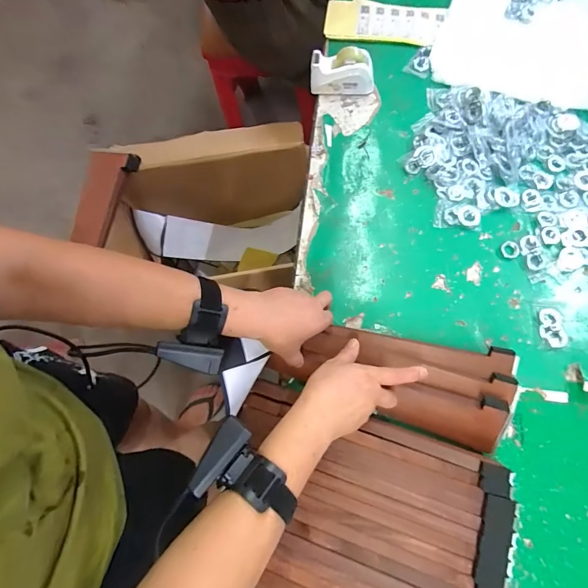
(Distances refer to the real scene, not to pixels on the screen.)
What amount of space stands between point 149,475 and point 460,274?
59.1cm

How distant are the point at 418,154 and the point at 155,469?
68.2cm

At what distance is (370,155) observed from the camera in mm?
621

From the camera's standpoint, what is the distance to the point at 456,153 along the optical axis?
58.6 cm

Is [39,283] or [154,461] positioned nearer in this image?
[39,283]

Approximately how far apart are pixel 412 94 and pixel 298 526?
72.5 cm

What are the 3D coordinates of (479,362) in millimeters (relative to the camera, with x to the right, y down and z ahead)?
(265, 96, 485)

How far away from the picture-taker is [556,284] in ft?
1.71

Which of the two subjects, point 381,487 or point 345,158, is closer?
point 381,487

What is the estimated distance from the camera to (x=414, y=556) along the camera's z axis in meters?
0.43

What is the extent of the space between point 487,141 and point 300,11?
0.55 m

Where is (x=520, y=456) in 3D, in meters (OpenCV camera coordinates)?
(0.323, 0.228, 0.484)

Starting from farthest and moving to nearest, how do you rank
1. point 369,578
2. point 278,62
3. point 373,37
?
point 278,62 > point 373,37 > point 369,578

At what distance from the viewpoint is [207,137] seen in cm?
84.9

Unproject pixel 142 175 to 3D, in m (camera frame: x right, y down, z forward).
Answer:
(-0.313, -0.254, 0.796)

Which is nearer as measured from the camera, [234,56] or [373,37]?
[373,37]

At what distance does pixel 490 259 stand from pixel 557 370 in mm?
192

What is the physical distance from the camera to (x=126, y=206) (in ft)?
2.89

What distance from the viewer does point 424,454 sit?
1.487ft

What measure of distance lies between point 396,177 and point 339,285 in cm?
22.3

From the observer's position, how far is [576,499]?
0.46m

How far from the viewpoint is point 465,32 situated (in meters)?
0.66

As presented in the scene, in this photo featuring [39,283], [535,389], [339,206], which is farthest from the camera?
[339,206]
